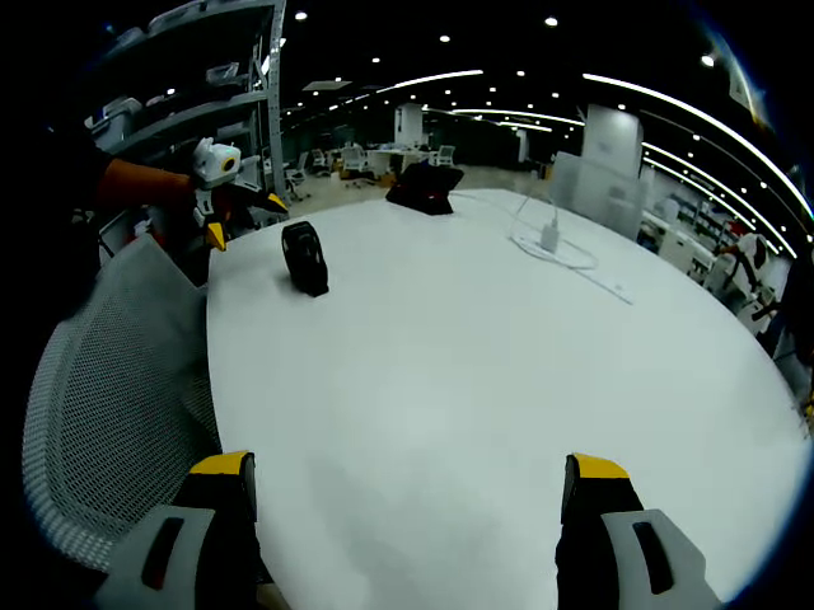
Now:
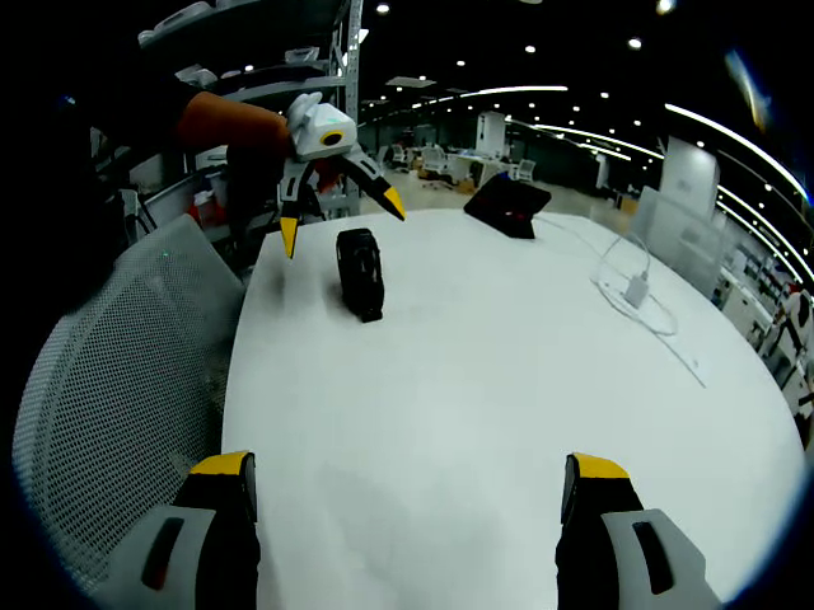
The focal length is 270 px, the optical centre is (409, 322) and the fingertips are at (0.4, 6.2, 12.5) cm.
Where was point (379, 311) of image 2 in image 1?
[326, 285]
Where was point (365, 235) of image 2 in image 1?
[305, 226]
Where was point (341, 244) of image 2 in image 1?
[286, 237]
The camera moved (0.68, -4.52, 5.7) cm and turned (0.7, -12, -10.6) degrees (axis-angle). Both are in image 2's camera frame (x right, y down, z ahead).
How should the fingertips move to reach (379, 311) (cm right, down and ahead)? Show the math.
Match in image 1: (326, 285)
Lens distortion: too large to triangulate
Estimated depth ≈ 31.2 cm
Right of the camera = (x − centre x) × depth ÷ focal length = (379 − 409) × 31.2 ÷ 270 = -3.5 cm
Down from the camera = (y − centre y) × depth ÷ focal length = (311 − 322) × 31.2 ÷ 270 = -1.3 cm
From the fingertips = (right, down, depth) − fingertips = (-3.5, -1.3, 31.2) − (0.4, 6.2, 12.5) = (-3.9, -7.5, 18.7) cm
Would the fingertips close on that exact spot? no
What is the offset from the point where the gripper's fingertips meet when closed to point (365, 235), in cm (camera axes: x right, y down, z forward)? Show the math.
Match in image 1: (305, 226)
Lens distortion: too large to triangulate
Estimated depth ≈ 30.7 cm
Right of the camera ≈ -5.3 cm
Down from the camera ≈ -10.4 cm
From the fingertips = (right, down, depth) − fingertips = (-5.3, -10.4, 30.7) − (0.4, 6.2, 12.5) = (-5.7, -16.6, 18.2) cm
Would the fingertips close on that exact spot? no
